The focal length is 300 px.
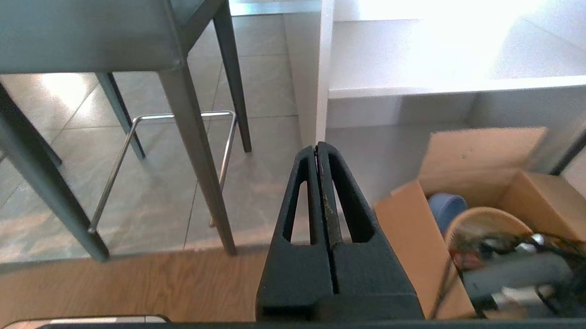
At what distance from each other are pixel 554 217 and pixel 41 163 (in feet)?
3.343

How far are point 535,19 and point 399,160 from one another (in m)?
0.452

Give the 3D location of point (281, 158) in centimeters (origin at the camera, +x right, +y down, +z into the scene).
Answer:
(-4.1, -2.1, 105.2)

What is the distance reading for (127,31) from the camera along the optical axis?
0.406 metres

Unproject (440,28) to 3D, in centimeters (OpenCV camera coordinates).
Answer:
(33.8, -31.1, 68.3)

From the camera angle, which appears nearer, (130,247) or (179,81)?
(179,81)

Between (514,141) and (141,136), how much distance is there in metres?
1.180

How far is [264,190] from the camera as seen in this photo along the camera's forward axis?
95.2 centimetres

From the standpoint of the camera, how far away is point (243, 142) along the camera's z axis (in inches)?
41.28

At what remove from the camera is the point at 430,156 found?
633 millimetres

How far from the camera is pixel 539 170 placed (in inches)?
28.29

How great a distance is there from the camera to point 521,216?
26.58 inches

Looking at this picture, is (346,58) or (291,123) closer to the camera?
(346,58)

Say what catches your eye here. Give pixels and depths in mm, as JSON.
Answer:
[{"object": "stool leg", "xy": [198, 158], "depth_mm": 567}]

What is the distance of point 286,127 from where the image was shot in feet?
3.848

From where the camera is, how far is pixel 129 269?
0.771 m

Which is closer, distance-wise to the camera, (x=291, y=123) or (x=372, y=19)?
(x=372, y=19)

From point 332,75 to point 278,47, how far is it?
1.241 metres
